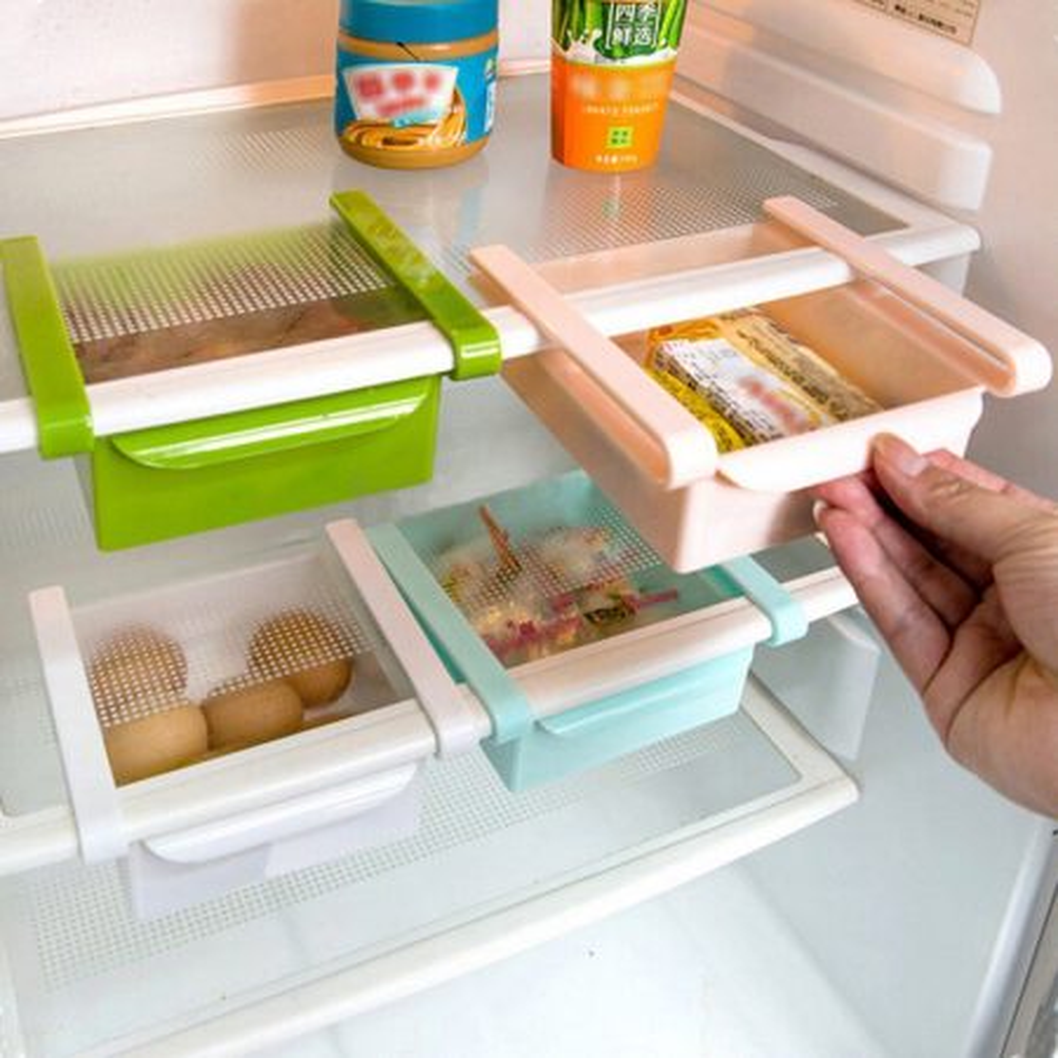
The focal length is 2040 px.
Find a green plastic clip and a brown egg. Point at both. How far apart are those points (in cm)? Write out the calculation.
Green plastic clip: at (424, 285), depth ≈ 87.7 cm
Brown egg: at (156, 741), depth ≈ 90.2 cm
Offset in the image plane ≈ 23.2 cm
Depth offset = 90.2 - 87.7 = 2.5 cm
Straight-line distance = √(offset in the image plane² + depth offset²) = √(23.2² + 2.5²) = 23.3 cm
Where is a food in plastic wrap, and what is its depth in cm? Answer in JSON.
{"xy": [751, 379], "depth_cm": 91.4}
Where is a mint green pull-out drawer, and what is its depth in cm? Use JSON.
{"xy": [628, 563], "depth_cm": 103.3}
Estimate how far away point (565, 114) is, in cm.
101.8
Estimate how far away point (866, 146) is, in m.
1.04
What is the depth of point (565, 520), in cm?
107.4
